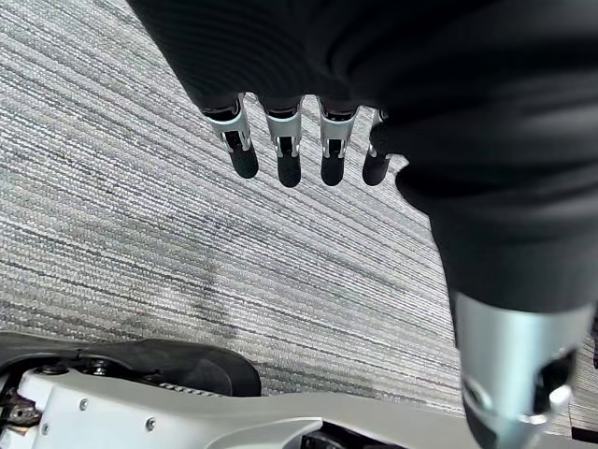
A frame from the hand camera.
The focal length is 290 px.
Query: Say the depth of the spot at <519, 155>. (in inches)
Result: About 1.8in
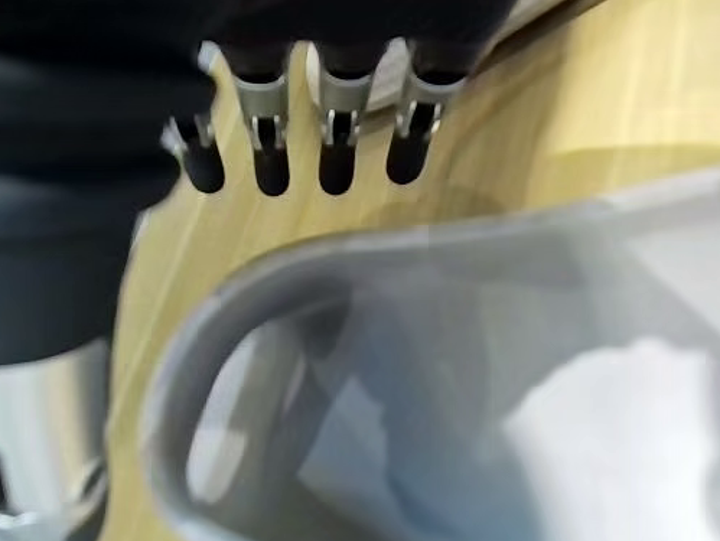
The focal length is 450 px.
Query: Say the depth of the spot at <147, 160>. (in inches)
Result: About 2.3in
